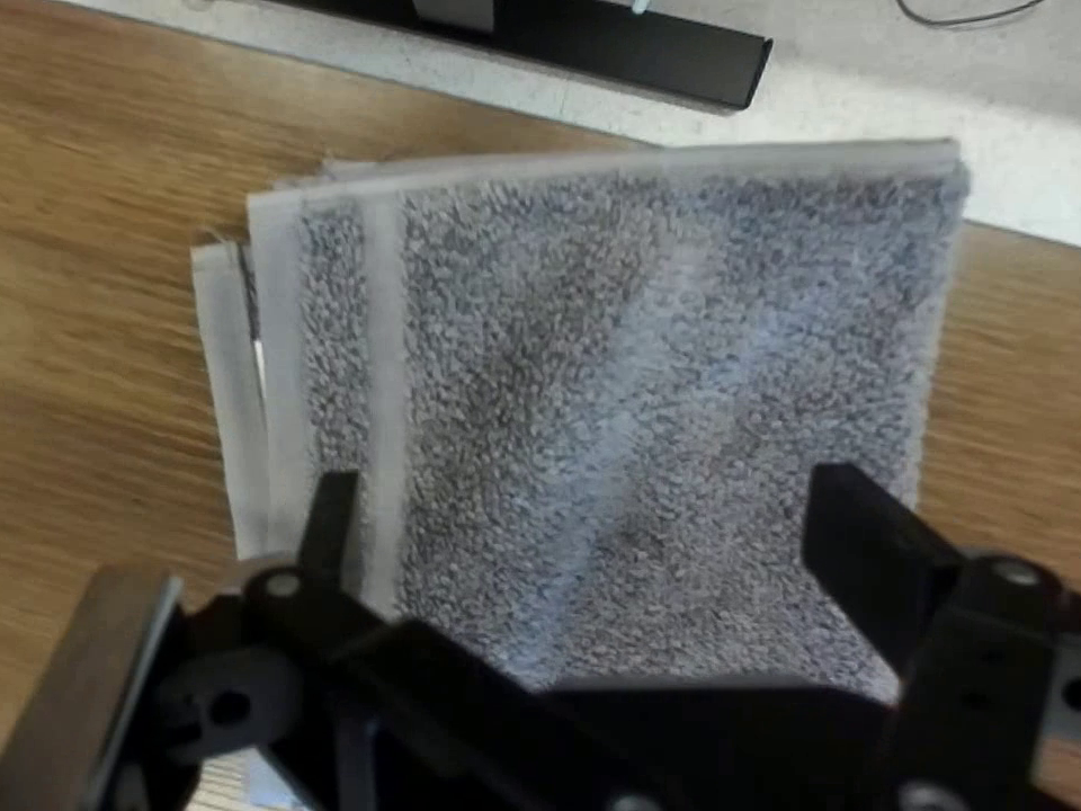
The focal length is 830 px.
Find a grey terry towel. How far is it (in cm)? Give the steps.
Location: (586, 336)
Opposite edges: (266, 432), (924, 417)
Apparent size = sqrt((924 - 266)^2 + (432 - 417)^2) = 658 px
Real size: about 17.3 cm
Depth = focal length * real size / apparent size = 830 * 17.3 / 658 = 21.8 cm
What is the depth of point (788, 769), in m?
0.084
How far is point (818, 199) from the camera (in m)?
0.204
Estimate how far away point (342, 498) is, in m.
0.144
